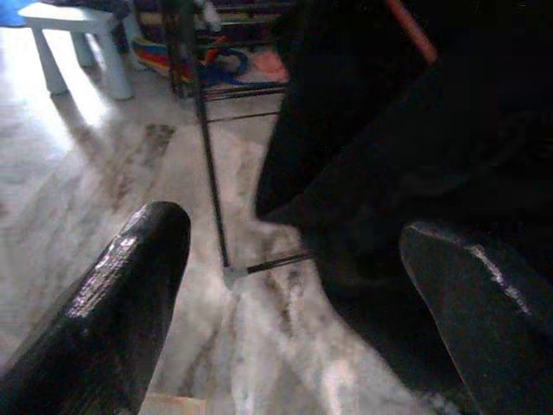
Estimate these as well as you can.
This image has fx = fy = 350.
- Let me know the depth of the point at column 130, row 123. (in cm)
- 112.3 cm
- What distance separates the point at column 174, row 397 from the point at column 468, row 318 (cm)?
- 67.7 cm
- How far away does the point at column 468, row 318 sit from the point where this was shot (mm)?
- 72 mm
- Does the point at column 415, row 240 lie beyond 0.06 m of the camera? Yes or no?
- yes
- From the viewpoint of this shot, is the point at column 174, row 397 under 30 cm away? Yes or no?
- no
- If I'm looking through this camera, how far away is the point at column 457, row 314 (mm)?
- 76 mm
